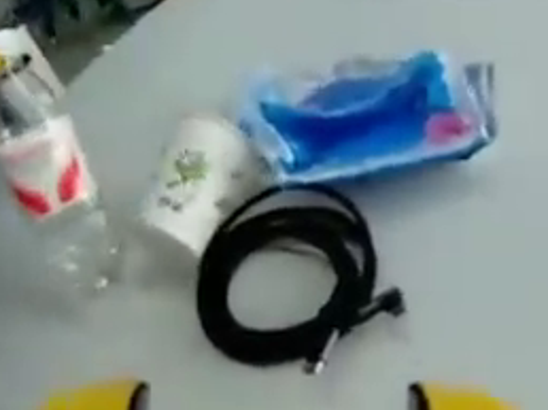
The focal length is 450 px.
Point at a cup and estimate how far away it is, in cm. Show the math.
Position in the image: (213, 171)
Edge pixels: (152, 234), (240, 133)
Size in pixels = sqrt((240 - 152)^2 + (234 - 133)^2) = 134 px
True size ≈ 9.0 cm
Depth = focal length * true size / size in pixels = 450 * 9.0 / 134 = 30.2 cm
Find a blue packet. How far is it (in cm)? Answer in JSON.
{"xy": [372, 117], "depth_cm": 27.2}
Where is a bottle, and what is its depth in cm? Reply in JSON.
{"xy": [37, 151], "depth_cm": 23.2}
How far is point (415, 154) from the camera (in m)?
0.249
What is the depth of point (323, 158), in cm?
27.0
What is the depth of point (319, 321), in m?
0.210
